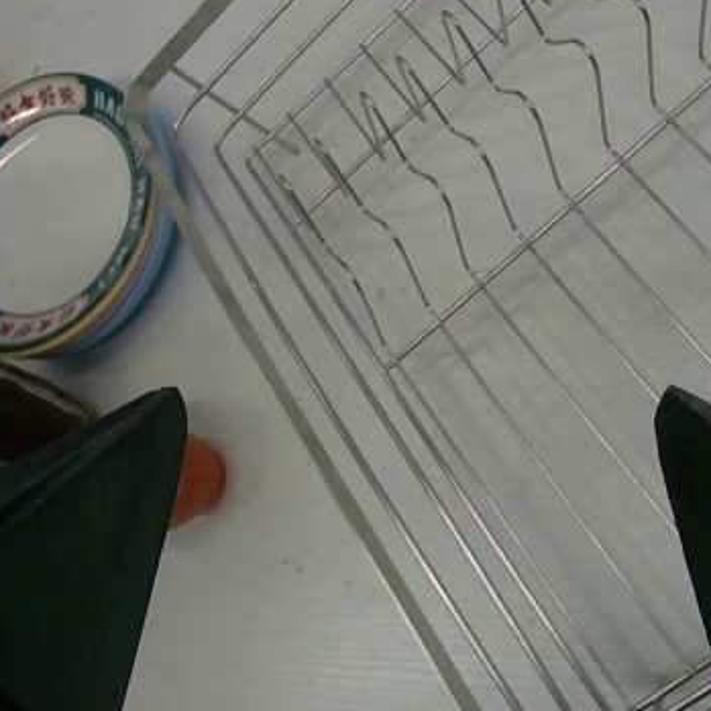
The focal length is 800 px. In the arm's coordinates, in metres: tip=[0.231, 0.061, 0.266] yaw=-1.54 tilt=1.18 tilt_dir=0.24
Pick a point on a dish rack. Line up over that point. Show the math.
Dish rack: at (597, 143)
Where the gripper would land: (673, 444)
Offset right in the image ≈ -0.026 m
Offset up in the image ≈ 0.153 m
Image right, in the arm's axes = (cos(yaw), sin(yaw)) = (cos(-1.54), sin(-1.54)) = (0.031, -1.000)
Image up, in the arm's axes = (-sin(yaw), cos(yaw)) = (1.000, 0.031)
Move = offset right · image right + offset up · image up = -0.026 · (0.031, -1.000) + 0.153 · (1.000, 0.031) = (0.152, 0.031) m
New position = tip + move = (0.231, 0.061) + (0.152, 0.031) = (0.383, 0.092) m
Distance to move = √(0.152² + 0.031²) = 0.155 m
Lined up to begin with (within 0.02 m)? 0.155 ≥ 0.02, so no
